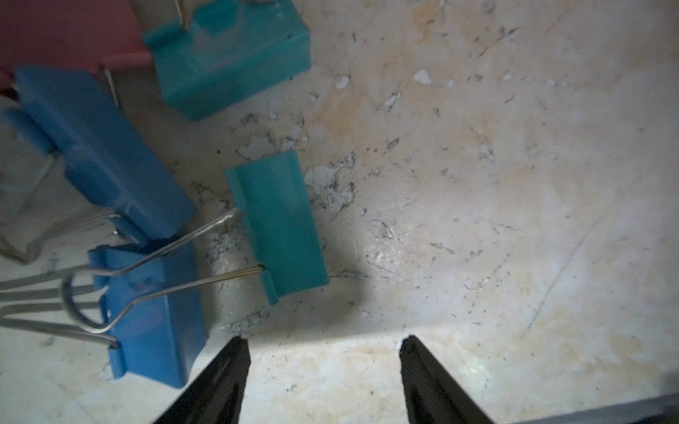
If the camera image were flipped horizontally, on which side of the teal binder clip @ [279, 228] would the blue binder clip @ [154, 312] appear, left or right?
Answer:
right
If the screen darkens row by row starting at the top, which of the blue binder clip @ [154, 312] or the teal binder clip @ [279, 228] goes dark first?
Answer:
the teal binder clip
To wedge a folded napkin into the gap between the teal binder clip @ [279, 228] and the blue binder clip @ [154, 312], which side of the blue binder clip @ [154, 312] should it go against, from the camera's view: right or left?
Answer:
right
